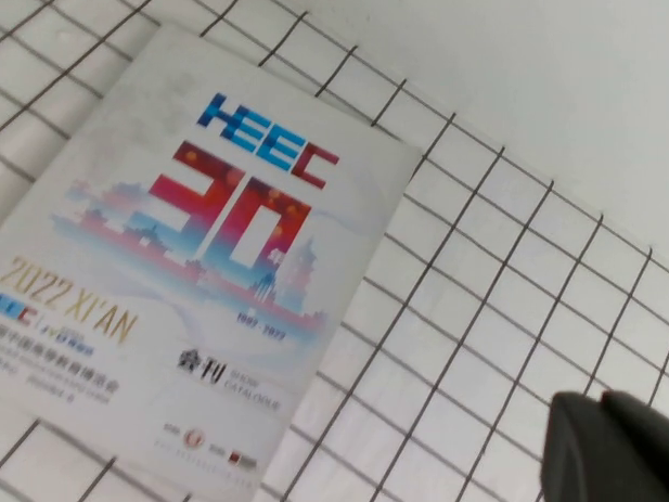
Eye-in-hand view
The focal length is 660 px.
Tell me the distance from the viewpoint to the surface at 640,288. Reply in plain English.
21.2in.

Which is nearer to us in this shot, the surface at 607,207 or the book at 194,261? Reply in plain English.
It's the book at 194,261.

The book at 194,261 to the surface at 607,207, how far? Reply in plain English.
My estimate is 13.3in.

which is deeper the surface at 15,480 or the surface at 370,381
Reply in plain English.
The surface at 370,381 is the more distant one.

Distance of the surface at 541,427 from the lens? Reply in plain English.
The depth is 18.5in.

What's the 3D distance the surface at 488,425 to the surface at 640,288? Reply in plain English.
7.3in

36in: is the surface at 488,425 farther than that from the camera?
nope

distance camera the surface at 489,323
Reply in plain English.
I'd say 19.2in.

